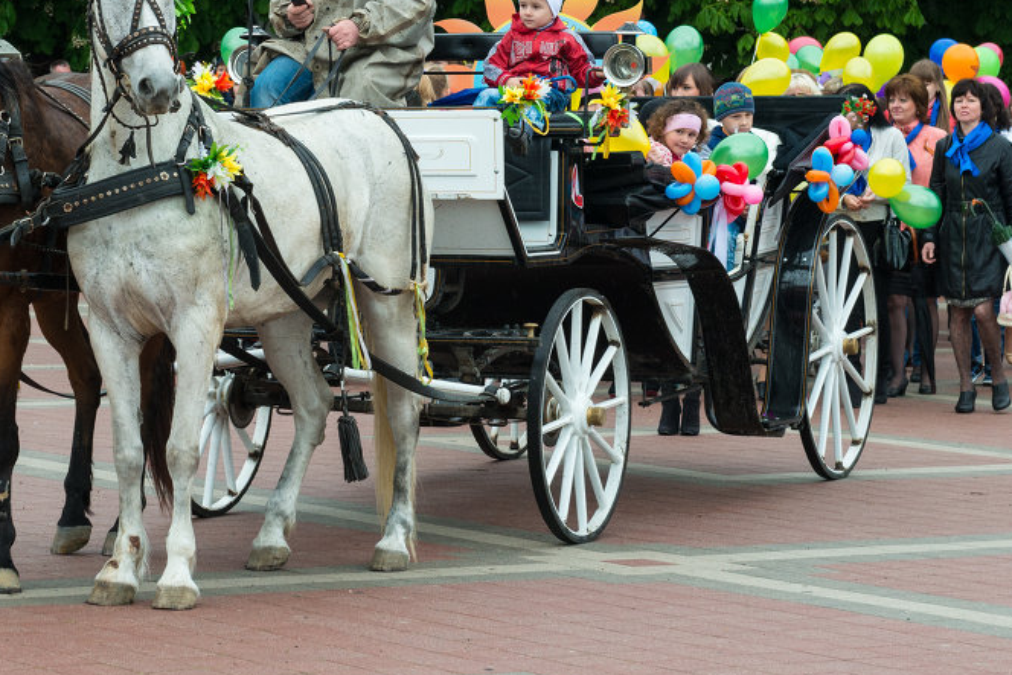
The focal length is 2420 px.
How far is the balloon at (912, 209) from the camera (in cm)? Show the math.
Endpoints: (888, 205), (942, 205)
Actual size ≈ 30.9 cm
Size in the image = 942 − 888 = 54 px
Distance = focal length × actual size / size in the image = 2420 × 30.9 / 54 = 1384.8 cm
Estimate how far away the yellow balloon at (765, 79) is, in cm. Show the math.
Endpoints: (739, 76), (791, 76)
Actual size ≈ 30.7 cm
Size in the image = 791 − 739 = 52 px
Distance = focal length × actual size / size in the image = 2420 × 30.7 / 52 = 1428.7 cm
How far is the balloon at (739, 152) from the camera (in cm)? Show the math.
Endpoints: (717, 144), (766, 165)
Actual size ≈ 25.1 cm
Size in the image = √((766 − 717)² + (165 − 144)²) = 53 px
Distance = focal length × actual size / size in the image = 2420 × 25.1 / 53 = 1146.1 cm
